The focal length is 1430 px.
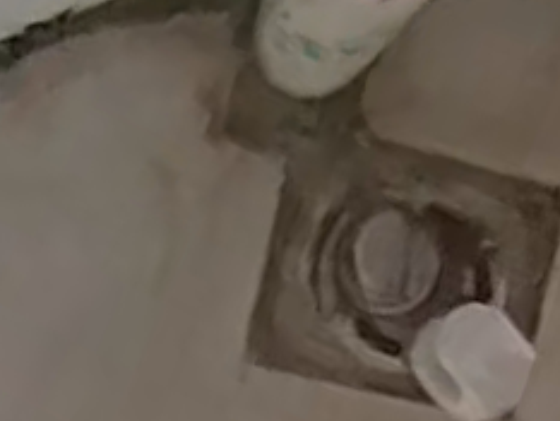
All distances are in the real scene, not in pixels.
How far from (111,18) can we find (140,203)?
7.8 centimetres

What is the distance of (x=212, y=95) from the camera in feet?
1.923

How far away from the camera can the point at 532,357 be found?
22.70 inches

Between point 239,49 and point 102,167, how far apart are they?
74 millimetres

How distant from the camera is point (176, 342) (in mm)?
584

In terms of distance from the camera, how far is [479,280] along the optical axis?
60.0 cm

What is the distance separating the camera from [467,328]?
0.568 m

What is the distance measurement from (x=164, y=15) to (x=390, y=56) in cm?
9.7

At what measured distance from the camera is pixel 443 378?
0.569 meters

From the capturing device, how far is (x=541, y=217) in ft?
1.970

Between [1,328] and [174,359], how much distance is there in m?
0.072

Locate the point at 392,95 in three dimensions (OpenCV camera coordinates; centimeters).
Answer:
(4.7, -4.8, 60.4)

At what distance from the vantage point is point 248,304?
1.921 feet

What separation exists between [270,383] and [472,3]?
0.179m

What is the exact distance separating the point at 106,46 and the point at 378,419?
189 mm

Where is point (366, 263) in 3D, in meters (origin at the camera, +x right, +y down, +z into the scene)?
(0.034, 0.021, 0.571)

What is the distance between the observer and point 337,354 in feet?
1.957

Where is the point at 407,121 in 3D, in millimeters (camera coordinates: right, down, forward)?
(53, -37, 606)
